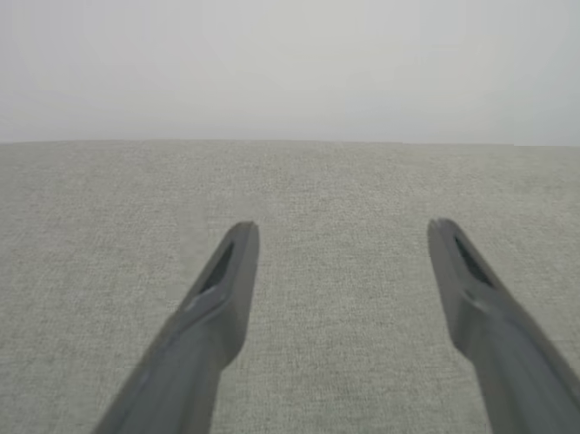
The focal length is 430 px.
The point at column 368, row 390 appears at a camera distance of twenty-one centimetres.
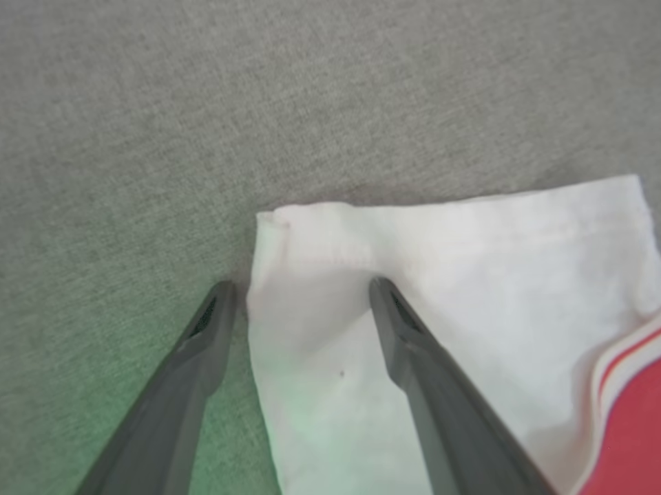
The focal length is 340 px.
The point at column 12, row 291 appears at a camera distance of ten centimetres.
